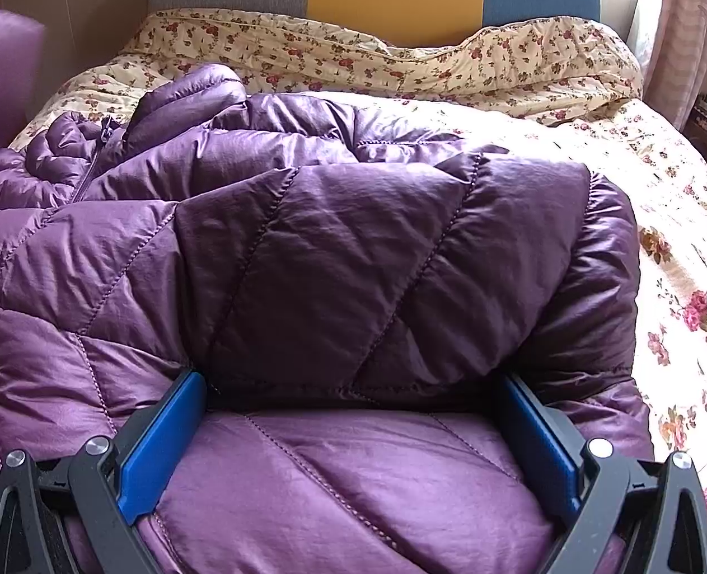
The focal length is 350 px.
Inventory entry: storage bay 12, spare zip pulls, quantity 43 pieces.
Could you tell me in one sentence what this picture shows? A gripper's two fingers reach toward a purple quilted puffer jacket lying on a bed with floral bedding.
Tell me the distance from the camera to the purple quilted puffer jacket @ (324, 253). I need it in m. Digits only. 0.087
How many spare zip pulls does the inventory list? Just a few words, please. 43 pieces
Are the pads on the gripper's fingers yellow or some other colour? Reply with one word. Blue
